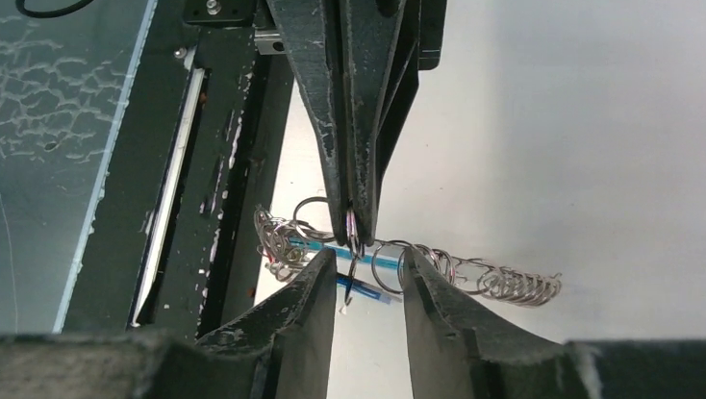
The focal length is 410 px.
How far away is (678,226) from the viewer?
0.275 meters

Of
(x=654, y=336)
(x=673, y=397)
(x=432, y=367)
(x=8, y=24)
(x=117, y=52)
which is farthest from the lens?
(x=8, y=24)

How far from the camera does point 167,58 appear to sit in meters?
0.401

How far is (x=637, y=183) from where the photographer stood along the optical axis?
288 mm

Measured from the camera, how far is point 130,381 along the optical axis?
32mm

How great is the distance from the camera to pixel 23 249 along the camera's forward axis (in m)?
0.373

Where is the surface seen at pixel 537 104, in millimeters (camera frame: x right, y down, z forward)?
(146, -75, 320)

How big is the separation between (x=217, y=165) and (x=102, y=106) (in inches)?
5.51

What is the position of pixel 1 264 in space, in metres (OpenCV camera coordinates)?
(-0.307, 0.057, 0.373)

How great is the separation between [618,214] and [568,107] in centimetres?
9.1

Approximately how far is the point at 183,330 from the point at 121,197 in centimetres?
13.1

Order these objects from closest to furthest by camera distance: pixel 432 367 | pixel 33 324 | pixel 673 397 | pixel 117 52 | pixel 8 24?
pixel 673 397
pixel 432 367
pixel 33 324
pixel 117 52
pixel 8 24

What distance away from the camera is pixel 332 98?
0.424 ft

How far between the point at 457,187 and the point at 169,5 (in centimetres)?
33.5

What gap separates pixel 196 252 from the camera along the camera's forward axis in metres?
0.341

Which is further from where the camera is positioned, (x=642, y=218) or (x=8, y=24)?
(x=8, y=24)

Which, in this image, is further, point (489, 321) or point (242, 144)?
point (242, 144)

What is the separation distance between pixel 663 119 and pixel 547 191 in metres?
0.104

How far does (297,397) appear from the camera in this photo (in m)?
0.066

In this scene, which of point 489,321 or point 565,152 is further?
point 565,152

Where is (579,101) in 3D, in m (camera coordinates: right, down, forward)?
(0.177, -0.077, 0.314)

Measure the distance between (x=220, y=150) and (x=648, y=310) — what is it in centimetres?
34.8

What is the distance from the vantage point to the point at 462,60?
0.345 meters
